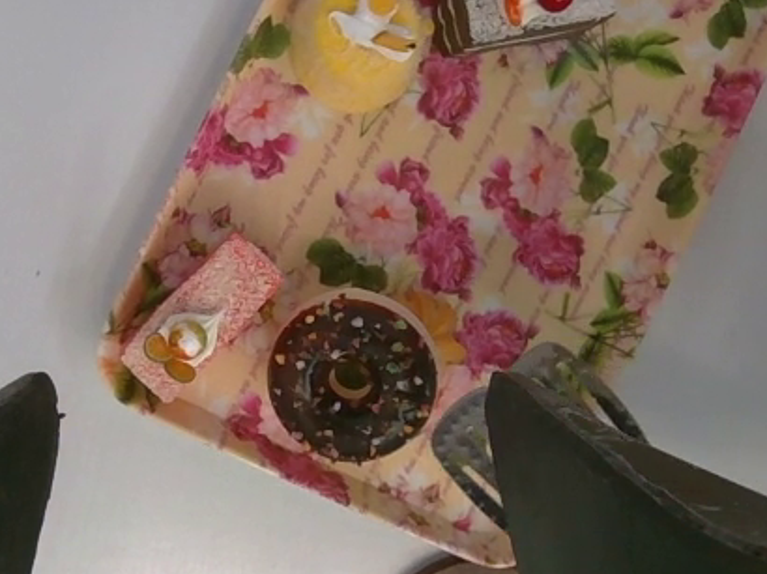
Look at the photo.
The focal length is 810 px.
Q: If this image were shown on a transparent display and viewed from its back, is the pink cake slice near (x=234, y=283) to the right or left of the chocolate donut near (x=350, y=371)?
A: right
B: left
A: A
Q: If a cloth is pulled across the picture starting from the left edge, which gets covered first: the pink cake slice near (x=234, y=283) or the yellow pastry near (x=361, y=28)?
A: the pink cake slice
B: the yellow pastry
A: A
